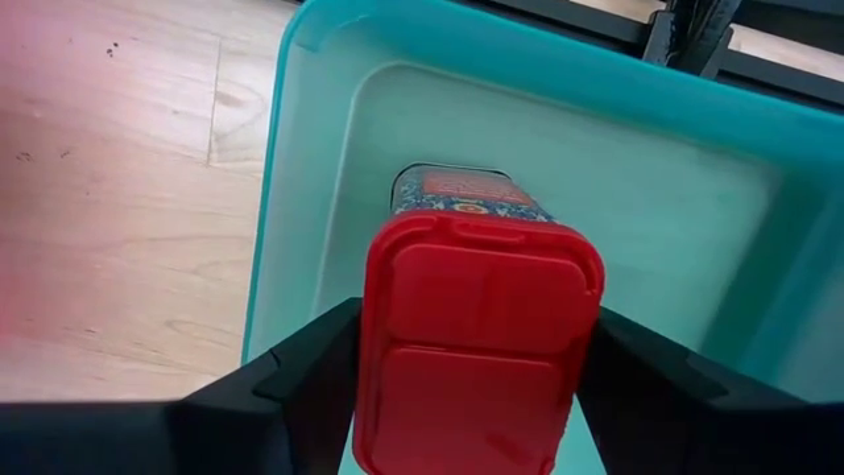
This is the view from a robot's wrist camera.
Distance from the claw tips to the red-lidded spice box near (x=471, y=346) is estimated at 21 millimetres.
